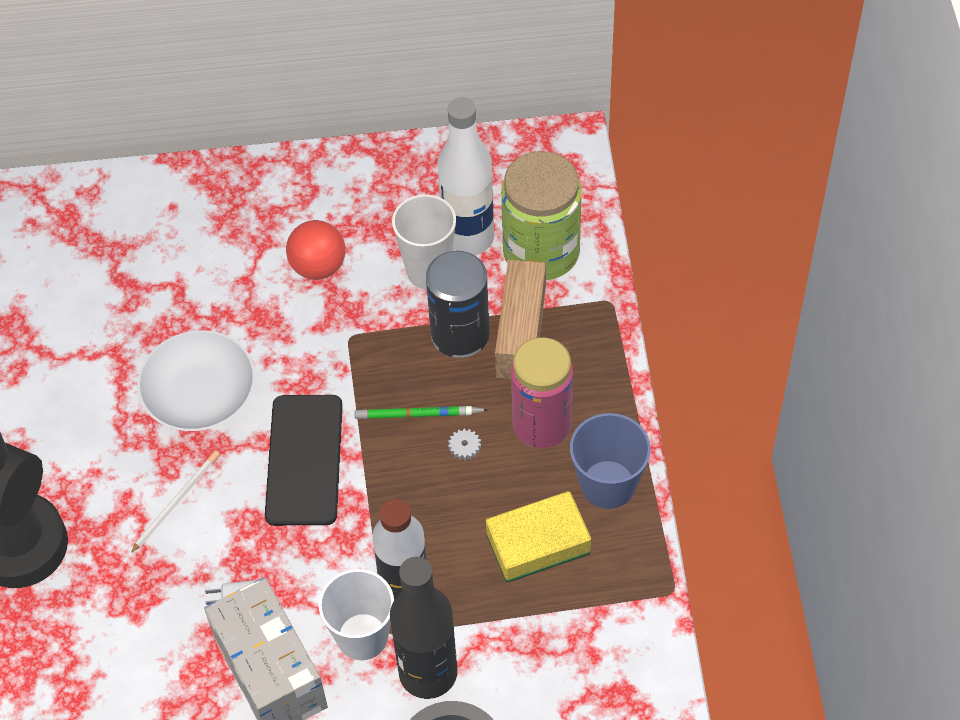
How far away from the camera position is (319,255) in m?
2.197

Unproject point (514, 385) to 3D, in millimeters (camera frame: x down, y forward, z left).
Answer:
(27, 2040, -36)

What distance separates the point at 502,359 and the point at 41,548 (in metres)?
0.529

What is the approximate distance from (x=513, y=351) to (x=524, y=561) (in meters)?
0.246

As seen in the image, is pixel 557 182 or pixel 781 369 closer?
pixel 557 182

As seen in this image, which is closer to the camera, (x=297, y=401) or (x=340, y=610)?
(x=340, y=610)

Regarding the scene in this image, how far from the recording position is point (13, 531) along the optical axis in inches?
78.27

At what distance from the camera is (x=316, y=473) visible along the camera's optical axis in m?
2.104

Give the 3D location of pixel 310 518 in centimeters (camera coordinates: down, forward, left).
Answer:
(16.8, 207.5, 18.0)

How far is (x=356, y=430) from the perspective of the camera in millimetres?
2140

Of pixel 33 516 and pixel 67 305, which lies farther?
pixel 67 305

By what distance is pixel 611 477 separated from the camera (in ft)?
6.876

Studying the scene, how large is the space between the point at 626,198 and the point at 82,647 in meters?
1.708

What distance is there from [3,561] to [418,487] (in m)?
0.440

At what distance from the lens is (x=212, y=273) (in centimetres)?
225.7

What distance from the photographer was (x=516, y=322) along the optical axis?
214.8 cm

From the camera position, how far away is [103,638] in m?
2.017

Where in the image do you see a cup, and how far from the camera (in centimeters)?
(423, 233), 223.0 centimeters

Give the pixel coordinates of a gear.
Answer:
(462, 439)
